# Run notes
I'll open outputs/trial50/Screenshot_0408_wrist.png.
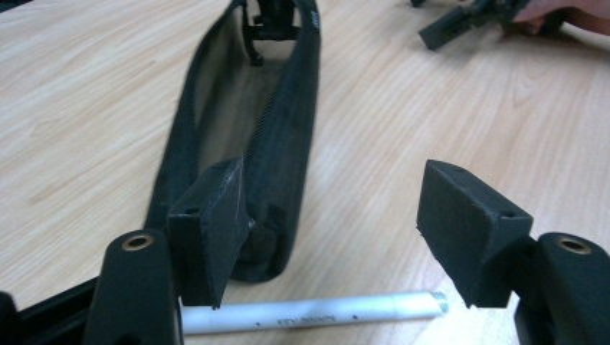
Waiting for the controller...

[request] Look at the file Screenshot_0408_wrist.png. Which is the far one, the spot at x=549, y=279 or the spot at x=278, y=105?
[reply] That's the spot at x=278, y=105.
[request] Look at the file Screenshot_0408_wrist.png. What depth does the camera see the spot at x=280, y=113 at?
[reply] 5.7 in, roughly.
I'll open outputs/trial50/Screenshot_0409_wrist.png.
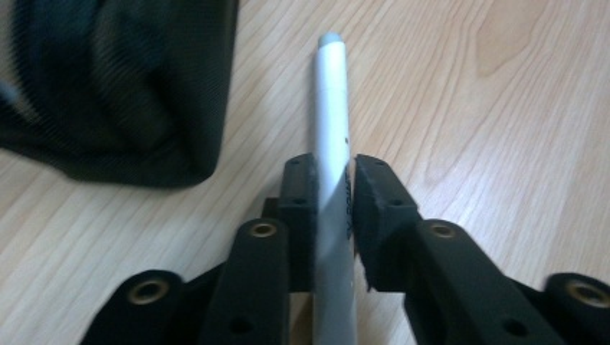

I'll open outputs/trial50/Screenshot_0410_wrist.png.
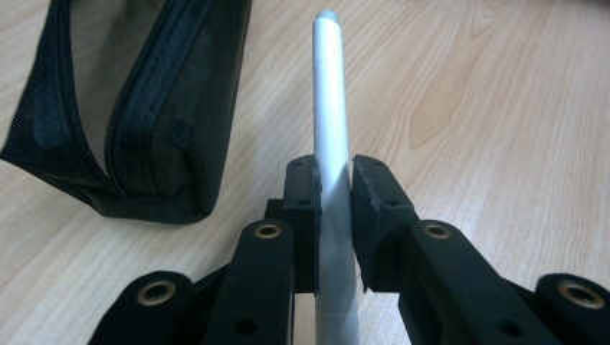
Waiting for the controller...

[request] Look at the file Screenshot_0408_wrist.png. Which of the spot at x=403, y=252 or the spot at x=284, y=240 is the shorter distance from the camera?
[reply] The spot at x=284, y=240 is the nearer one.
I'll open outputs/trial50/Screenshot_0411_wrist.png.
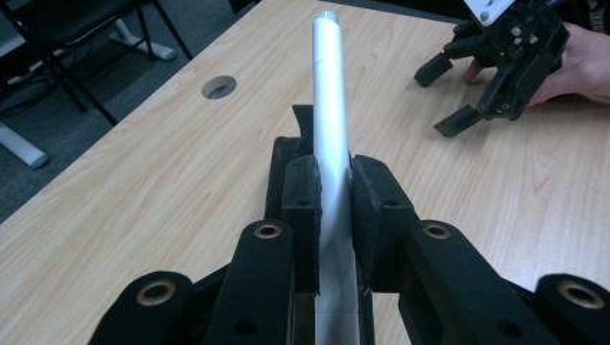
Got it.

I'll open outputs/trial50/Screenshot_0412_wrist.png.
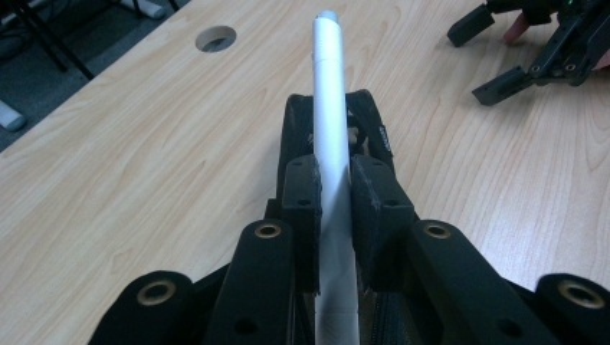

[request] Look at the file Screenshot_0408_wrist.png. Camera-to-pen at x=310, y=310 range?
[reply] I'd estimate 6.2 in.
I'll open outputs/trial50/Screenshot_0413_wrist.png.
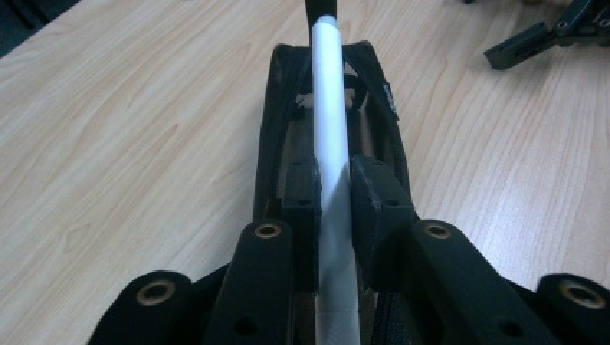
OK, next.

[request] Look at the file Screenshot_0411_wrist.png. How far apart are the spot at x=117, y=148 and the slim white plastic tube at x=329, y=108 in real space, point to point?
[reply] Roughly 14.2 in in a straight line.
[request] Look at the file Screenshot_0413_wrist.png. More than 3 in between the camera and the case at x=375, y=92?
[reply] Yes.
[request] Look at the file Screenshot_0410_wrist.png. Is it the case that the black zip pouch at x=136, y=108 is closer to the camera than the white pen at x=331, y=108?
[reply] Yes.
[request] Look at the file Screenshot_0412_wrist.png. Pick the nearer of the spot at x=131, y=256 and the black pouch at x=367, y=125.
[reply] Closer: the black pouch at x=367, y=125
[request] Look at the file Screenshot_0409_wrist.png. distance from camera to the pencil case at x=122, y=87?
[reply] 2.4 in, roughly.
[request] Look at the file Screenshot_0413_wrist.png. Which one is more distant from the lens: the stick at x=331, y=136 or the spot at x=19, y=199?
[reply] The more distant is the spot at x=19, y=199.
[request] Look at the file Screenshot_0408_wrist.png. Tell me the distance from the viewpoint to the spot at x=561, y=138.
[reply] Depth: 9.5 in.
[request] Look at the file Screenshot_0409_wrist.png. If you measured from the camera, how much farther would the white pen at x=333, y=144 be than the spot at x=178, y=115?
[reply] 1.0 in.
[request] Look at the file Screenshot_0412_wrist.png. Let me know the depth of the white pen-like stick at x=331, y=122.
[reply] It's about 4.7 in away.
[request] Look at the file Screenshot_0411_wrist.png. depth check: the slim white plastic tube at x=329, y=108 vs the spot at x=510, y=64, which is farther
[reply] The spot at x=510, y=64 lies farther out.
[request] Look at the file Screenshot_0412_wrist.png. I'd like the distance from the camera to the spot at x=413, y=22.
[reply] About 14.0 in from the camera.
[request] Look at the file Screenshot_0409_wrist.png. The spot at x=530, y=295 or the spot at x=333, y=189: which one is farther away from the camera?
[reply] The spot at x=333, y=189, by depth.
